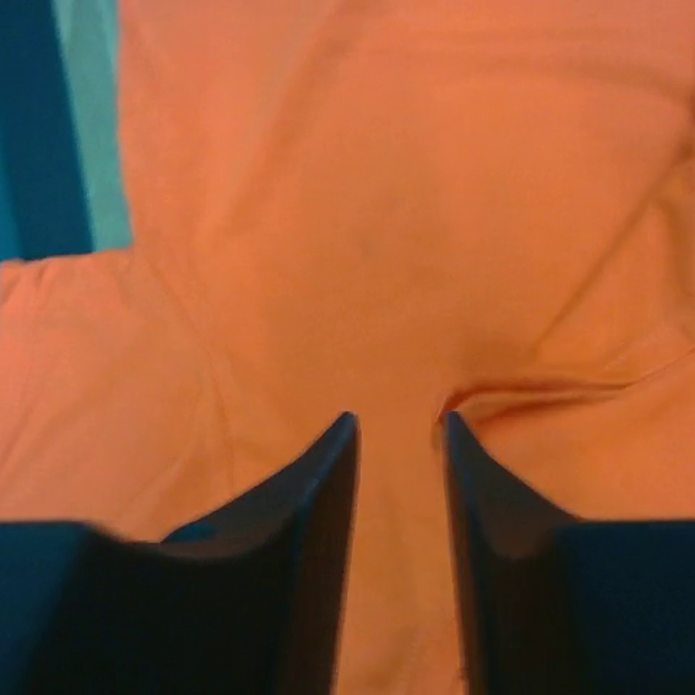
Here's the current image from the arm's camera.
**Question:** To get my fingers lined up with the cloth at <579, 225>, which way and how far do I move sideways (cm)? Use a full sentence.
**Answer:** The left-right offset of the cloth at <579, 225> with respect to the end effector is 7.5 cm right.

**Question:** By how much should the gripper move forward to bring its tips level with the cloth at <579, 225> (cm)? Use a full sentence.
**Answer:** To be level with the cloth at <579, 225>, the gripper must still advance 11.9 cm.

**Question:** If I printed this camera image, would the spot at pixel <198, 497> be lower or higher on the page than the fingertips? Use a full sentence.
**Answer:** The spot at pixel <198, 497> is lower in the camera image.

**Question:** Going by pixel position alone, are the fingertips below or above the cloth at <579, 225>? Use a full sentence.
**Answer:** The fingertips appear below the cloth at <579, 225> in the frame.

